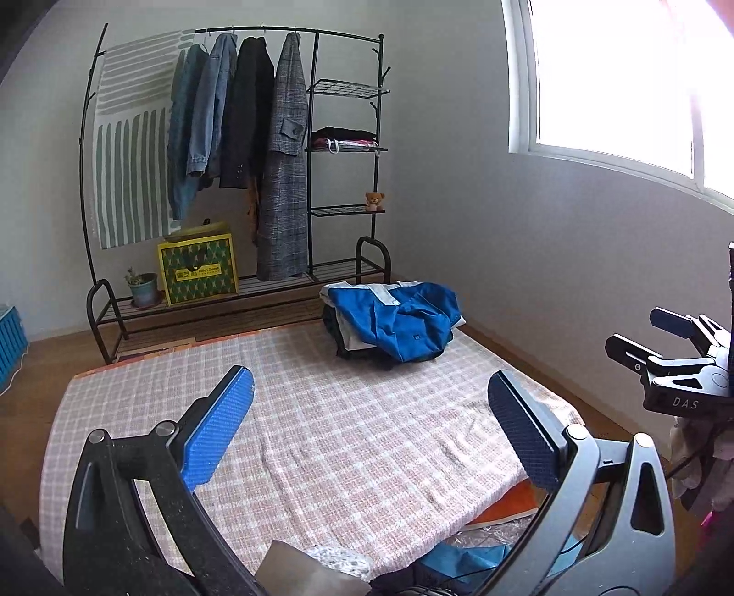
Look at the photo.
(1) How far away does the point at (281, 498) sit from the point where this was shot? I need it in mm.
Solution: 318 millimeters, roughly.
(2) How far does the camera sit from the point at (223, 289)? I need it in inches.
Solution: Depth: 42.0 inches.
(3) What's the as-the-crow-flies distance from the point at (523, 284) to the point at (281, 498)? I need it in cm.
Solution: Somewhere around 119.8 centimeters.
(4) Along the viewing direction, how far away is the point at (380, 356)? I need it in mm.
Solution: Its depth is about 659 millimeters.
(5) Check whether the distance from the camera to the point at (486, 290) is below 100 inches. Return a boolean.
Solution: true
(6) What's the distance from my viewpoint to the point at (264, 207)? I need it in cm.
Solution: About 95.9 centimeters from the camera.
